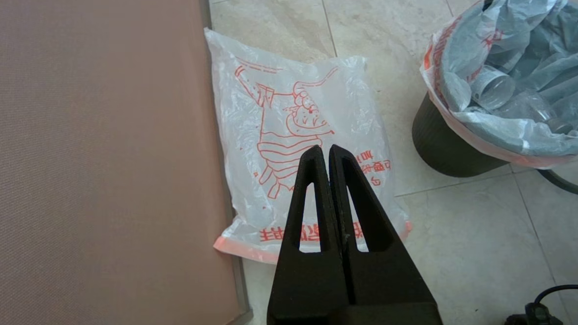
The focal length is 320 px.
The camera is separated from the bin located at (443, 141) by 59.8 cm.
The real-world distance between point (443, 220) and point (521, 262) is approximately 16.7 cm.
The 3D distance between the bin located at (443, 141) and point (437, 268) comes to 26.4 cm.
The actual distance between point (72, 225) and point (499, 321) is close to 72.8 cm.
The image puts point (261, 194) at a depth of 53.7 cm.
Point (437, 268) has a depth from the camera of 65.4 cm.
